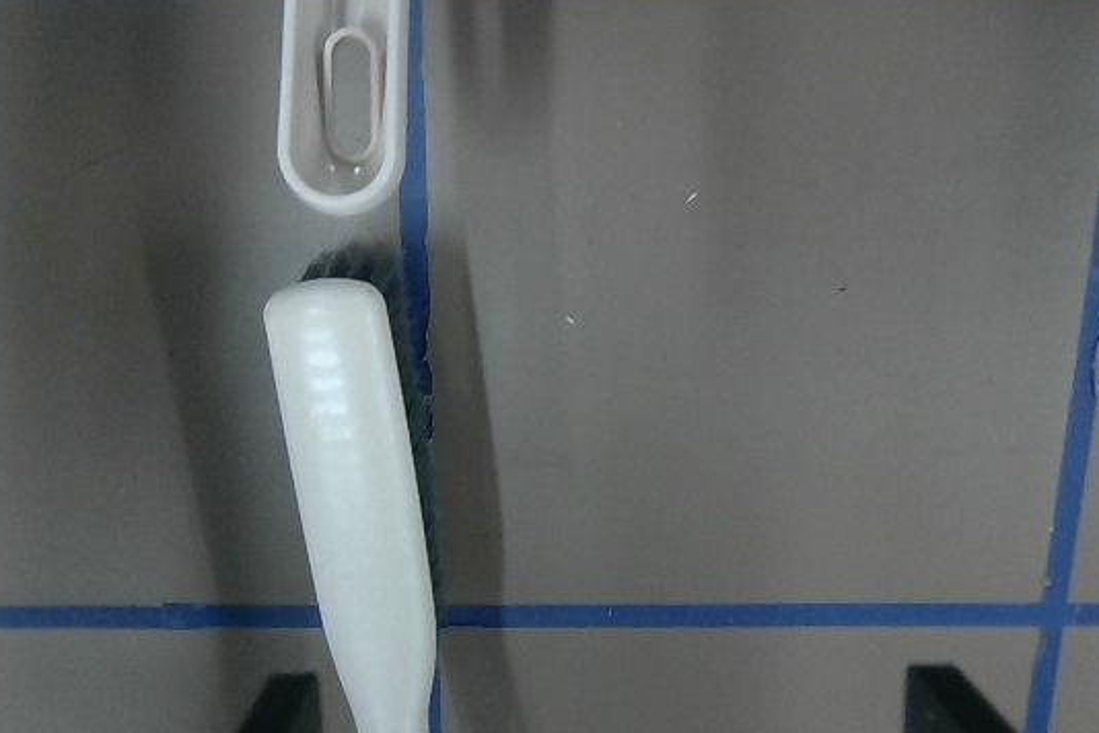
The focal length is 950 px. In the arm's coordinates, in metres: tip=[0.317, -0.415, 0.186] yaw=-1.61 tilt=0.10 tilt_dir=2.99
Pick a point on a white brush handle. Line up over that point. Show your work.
White brush handle: at (326, 324)
Spot straight below the gripper: (579, 404)
Offset right in the picture ~ -0.077 m
Offset up in the picture ~ 0.042 m
Picture right, in the arm's axes = (cos(yaw), sin(yaw)) = (cos(-1.61), sin(-1.61)) = (-0.039, -0.999)
Picture up, in the arm's axes = (-sin(yaw), cos(yaw)) = (0.999, -0.039)
Move = offset right * picture right + offset up * picture up = -0.077 * (-0.039, -0.999) + 0.042 * (0.999, -0.039) = (0.045, 0.075) m
New position = tip + move = (0.317, -0.415) + (0.045, 0.075) = (0.362, -0.340) m
Distance to move = sqrt(0.045**2 + 0.075**2) = 0.087 m
Lined up before moving (within 0.02 m)? 0.087 >= 0.02, so no
